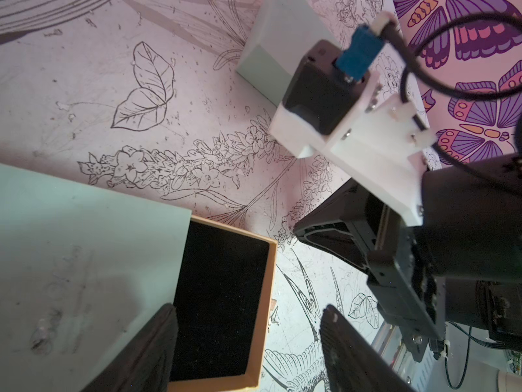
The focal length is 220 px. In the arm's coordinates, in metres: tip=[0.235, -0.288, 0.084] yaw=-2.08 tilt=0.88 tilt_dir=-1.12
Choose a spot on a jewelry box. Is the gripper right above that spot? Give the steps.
Jewelry box: pixel (66, 258)
Going straight down, the gripper lands at: (203, 294)
Gap right in the picture ≈ -0.068 m
Gap up in the picture ≈ 0.024 m
Picture right, in the arm's axes = (cos(yaw), sin(yaw)) = (cos(-2.08), sin(-2.08)) = (-0.487, -0.873)
Picture up, in the arm's axes = (-sin(yaw), cos(yaw)) = (0.873, -0.487)
Move = gap right × picture right + gap up × picture up = -0.068 × (-0.487, -0.873) + 0.024 × (0.873, -0.487) = (0.054, 0.048) m
New position = tip + move = (0.235, -0.288) + (0.054, 0.048) = (0.289, -0.240) m
Length of the move = √(0.054² + 0.048²) = 0.072 m
Lined up (within 0.02 m)? 0.072 ≥ 0.02, so no
